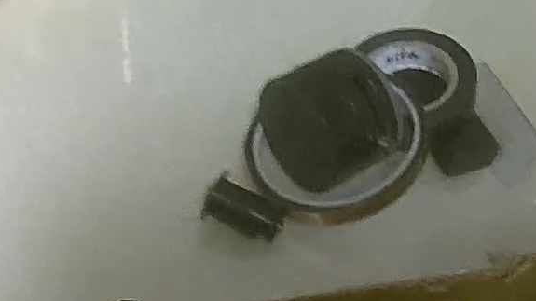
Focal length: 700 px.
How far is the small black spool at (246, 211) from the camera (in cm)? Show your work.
True size ≈ 3.6 cm
Edges: (206, 192), (281, 229)
Size in pixels = √((281 − 206)² + (229 − 192)²) = 84 px
Distance = focal length × true size ÷ size in pixels = 700 × 3.6 ÷ 84 = 30.0 cm
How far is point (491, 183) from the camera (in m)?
0.363
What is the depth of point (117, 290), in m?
0.288
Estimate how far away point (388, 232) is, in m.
0.331
